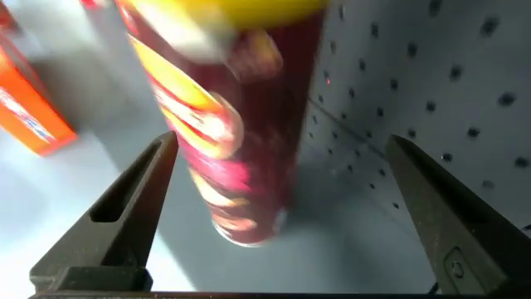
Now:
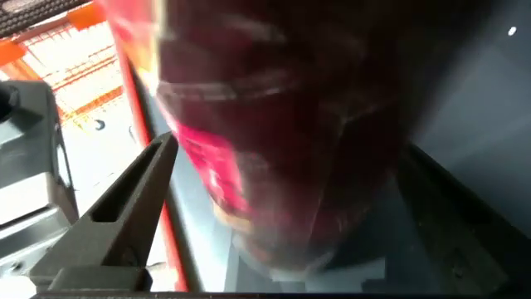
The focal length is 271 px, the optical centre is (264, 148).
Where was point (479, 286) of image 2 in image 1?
on the gripper
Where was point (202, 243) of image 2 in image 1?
out of view
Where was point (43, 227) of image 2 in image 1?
out of view
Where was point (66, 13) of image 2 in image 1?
out of view
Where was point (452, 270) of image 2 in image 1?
on the gripper
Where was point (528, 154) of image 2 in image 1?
[316, 221]
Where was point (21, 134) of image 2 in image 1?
out of view
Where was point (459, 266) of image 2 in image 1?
on the gripper
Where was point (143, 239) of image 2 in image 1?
on the gripper
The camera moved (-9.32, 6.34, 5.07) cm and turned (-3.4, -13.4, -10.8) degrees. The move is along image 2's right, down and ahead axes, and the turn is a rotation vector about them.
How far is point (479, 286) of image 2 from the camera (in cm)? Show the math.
In image 1: it moves with the camera, so can't triangulate
Depth by eye ≈ 6.8 cm
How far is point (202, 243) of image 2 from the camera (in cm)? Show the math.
In image 1: out of view, so can't triangulate
Depth by eye ≈ 18.2 cm
